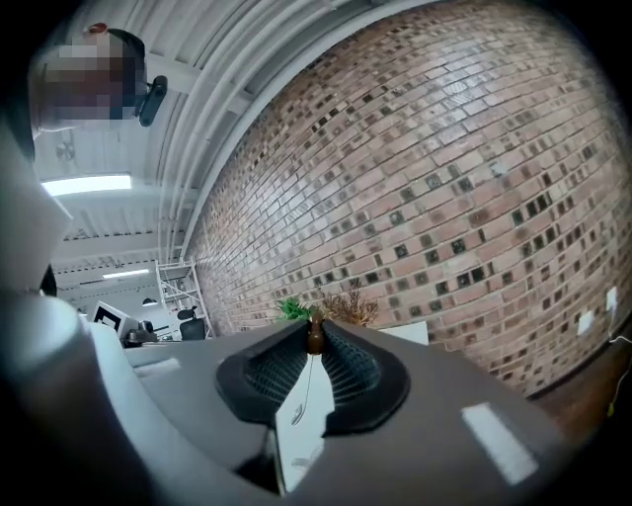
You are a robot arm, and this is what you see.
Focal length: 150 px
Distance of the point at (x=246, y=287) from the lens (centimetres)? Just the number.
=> 111.7
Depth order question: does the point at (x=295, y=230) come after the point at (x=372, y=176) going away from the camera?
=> yes
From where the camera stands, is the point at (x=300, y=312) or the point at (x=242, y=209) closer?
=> point at (x=300, y=312)
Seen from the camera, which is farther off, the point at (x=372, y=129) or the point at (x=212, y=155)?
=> point at (x=212, y=155)
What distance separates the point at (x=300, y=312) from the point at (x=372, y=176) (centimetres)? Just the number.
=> 60.7
